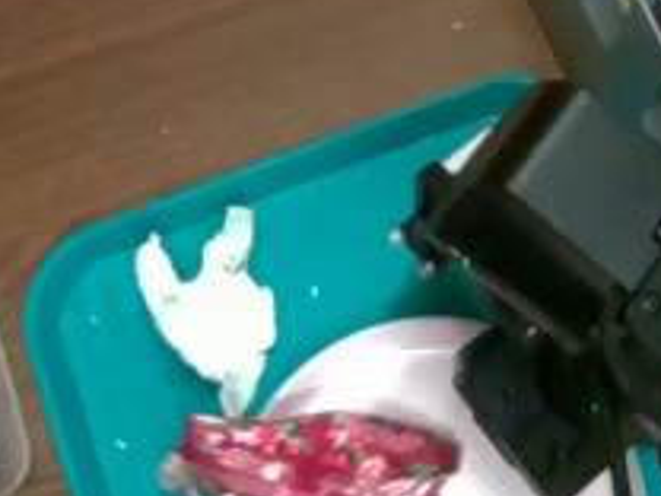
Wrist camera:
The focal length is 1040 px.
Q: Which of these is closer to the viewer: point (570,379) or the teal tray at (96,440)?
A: Point (570,379)
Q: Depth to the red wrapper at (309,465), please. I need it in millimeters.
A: Around 446 millimeters
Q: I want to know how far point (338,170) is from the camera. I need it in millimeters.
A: Around 529 millimeters
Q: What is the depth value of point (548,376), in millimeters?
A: Around 369 millimeters
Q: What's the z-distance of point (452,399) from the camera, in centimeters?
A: Around 48.3 centimeters
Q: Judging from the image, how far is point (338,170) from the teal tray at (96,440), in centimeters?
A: Around 17.9 centimeters
